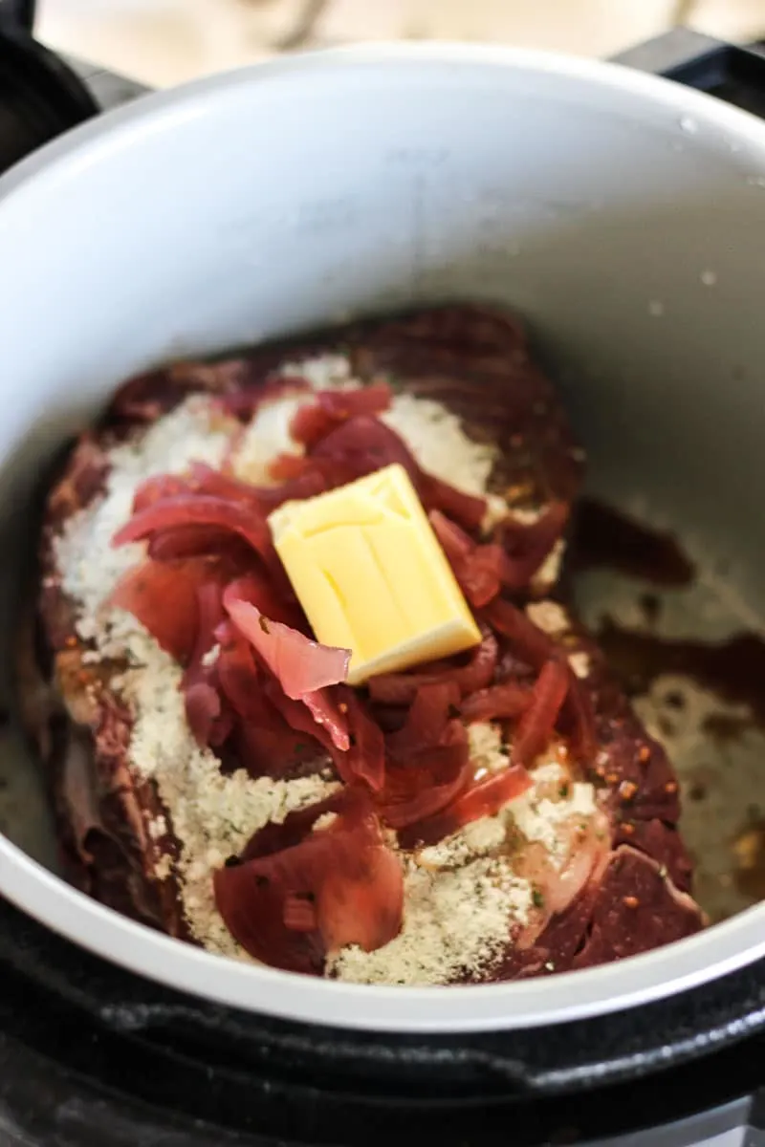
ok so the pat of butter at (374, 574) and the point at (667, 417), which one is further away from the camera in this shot the point at (667, 417)
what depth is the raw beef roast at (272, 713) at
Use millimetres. 420 millimetres
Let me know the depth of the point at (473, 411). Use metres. 0.498 metres
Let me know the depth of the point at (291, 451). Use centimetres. 48.2 centimetres
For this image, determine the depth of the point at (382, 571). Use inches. 16.7 inches
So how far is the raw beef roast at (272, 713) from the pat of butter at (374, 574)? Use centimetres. 4.2 centimetres
